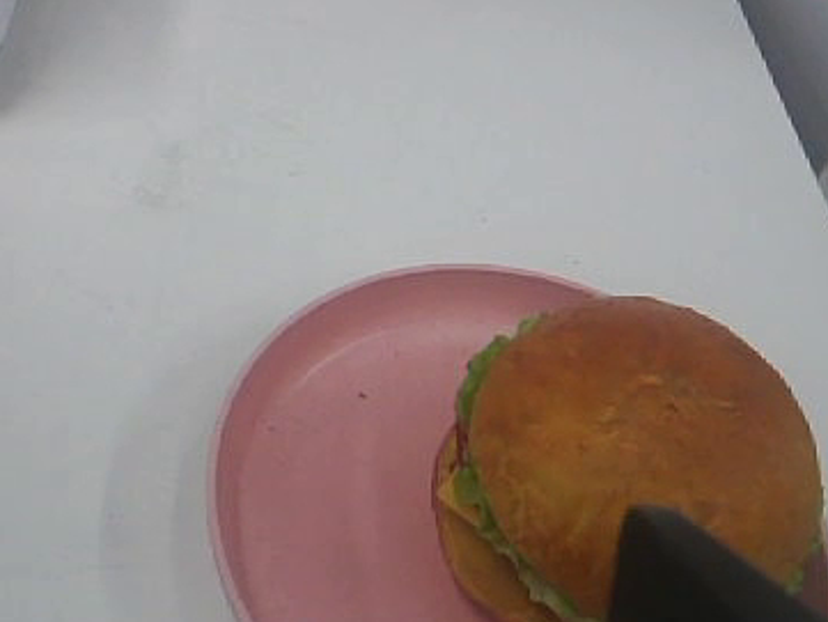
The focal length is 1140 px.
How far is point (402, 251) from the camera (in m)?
0.489
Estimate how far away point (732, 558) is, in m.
0.110
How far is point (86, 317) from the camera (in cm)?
45.1
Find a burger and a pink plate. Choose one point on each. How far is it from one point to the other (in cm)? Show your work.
Burger: pixel (613, 405), depth ~ 31.8 cm
Pink plate: pixel (352, 611), depth ~ 36.7 cm
Difference in the image plane ~ 10.0 cm
Depth difference = 36.7 - 31.8 = 4.9 cm
Total distance = sqrt(difference in the image plane**2 + depth difference**2) = sqrt(10.0**2 + 4.9**2) = 11.1 cm
